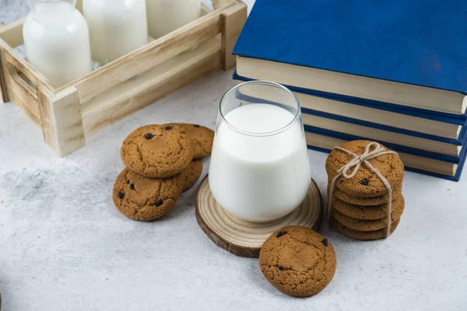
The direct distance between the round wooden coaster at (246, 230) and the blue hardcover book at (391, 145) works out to 16.2 cm.
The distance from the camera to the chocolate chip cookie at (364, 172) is 93.8 cm.
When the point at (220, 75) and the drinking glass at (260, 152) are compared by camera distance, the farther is the point at (220, 75).
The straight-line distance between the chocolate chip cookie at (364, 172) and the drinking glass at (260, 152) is 8.8 cm.
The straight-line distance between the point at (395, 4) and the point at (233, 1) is 16.3 cm.
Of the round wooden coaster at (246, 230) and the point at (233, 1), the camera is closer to the round wooden coaster at (246, 230).
